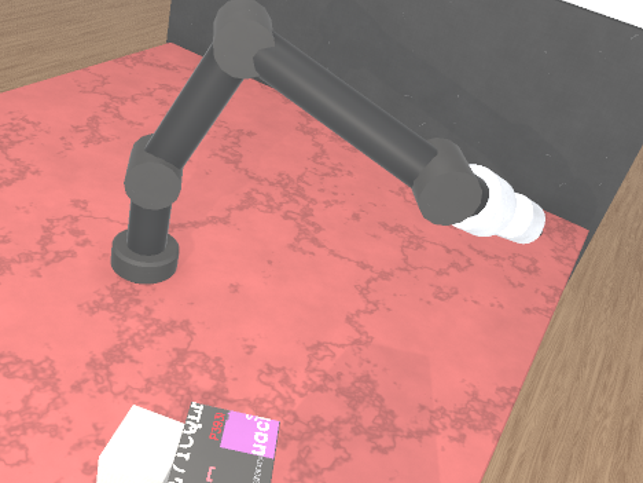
Determine the distance from the spot at (384, 182) to the spot at (143, 439).
[A] 54 inches
[B] 29 inches
B
Please compute the straight-line distance between the box located at (136, 469) and the spot at (563, 207).
[A] 20 inches
[B] 38 inches
B
What depth does the camera see the box located at (136, 469) at?
[A] 39 inches
[B] 23 inches
B
